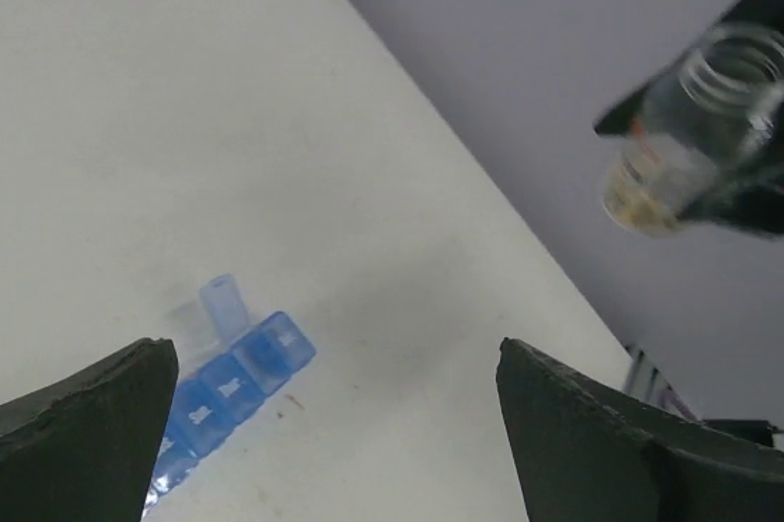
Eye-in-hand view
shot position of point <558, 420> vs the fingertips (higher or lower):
lower
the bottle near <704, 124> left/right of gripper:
right
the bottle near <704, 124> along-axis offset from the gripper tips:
11 cm
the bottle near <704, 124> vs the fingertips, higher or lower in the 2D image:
higher
